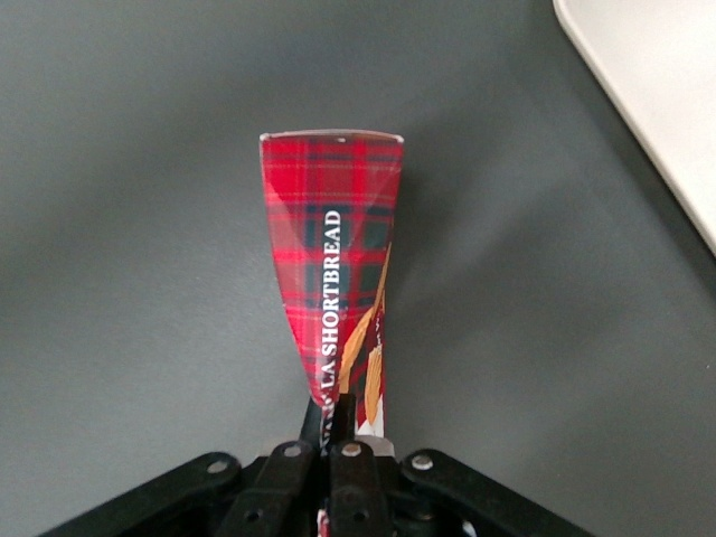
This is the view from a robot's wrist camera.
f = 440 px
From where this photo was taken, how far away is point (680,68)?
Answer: Around 8.8 inches.
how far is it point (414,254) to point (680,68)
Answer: About 6.5 inches.
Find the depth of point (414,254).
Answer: Depth: 9.3 inches.
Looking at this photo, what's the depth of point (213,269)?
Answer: Around 9.4 inches.
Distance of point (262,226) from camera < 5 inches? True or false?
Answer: false
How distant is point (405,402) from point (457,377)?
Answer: Close to 1.3 inches.
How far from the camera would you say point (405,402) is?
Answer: Roughly 9.7 inches.
